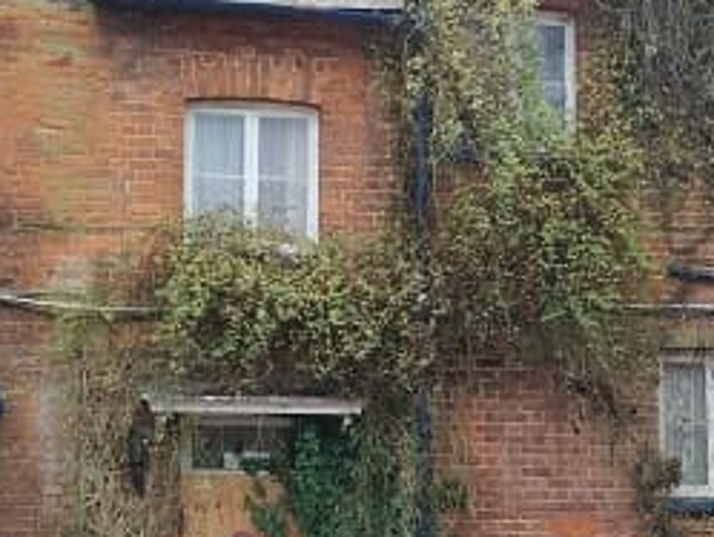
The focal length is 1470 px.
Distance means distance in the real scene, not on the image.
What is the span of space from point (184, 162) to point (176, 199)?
31 cm

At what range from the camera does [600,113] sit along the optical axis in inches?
459

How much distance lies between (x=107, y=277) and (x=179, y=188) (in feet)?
2.91

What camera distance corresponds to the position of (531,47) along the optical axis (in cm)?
1158

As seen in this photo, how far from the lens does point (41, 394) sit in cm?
1073

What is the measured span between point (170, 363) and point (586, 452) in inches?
130

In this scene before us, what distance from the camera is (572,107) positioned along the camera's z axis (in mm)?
11929

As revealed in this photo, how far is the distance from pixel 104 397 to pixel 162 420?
46cm

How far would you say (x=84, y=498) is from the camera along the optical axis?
34.3ft

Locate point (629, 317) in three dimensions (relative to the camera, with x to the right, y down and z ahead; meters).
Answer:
(2.11, 0.38, 11.47)

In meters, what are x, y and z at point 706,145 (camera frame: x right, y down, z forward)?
(2.78, -0.97, 11.89)

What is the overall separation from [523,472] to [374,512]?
1242mm

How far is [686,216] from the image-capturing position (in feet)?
38.7

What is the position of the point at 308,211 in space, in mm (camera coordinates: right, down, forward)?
(-381, -441, 11466)

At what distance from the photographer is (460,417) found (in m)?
11.2

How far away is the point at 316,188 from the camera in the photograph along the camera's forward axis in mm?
11453

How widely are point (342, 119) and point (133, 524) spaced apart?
3.51 metres

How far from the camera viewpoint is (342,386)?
35.6 feet
